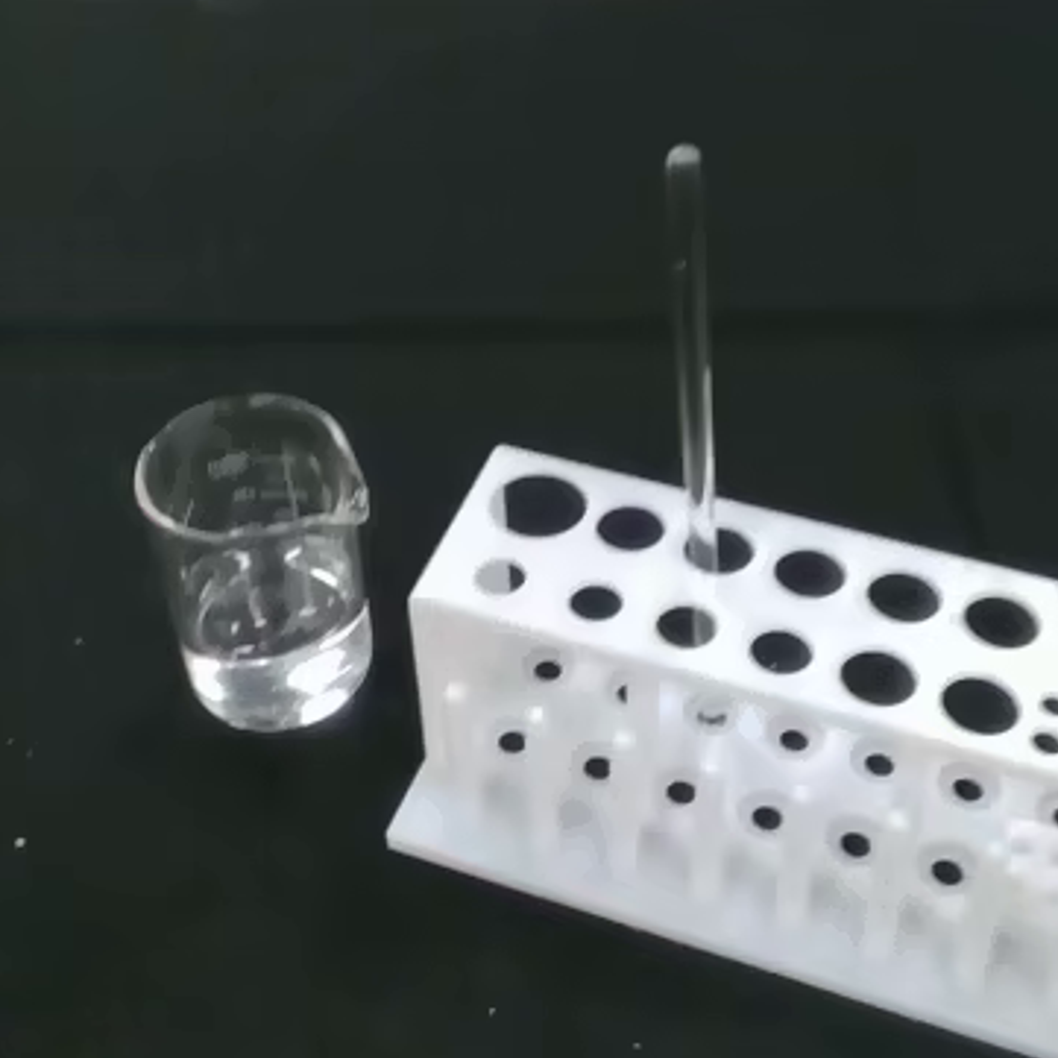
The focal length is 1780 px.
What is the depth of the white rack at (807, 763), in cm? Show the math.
True span ≈ 13.0 cm
Edge pixels: (741, 958), (852, 533)
Apparent span = √((852 - 741)² + (958 - 533)²) = 439 px
Distance = focal length × true span / apparent span = 1780 × 13.0 / 439 = 52.7 cm
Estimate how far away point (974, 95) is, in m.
0.89
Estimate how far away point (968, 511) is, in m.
0.67
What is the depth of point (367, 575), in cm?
66.0
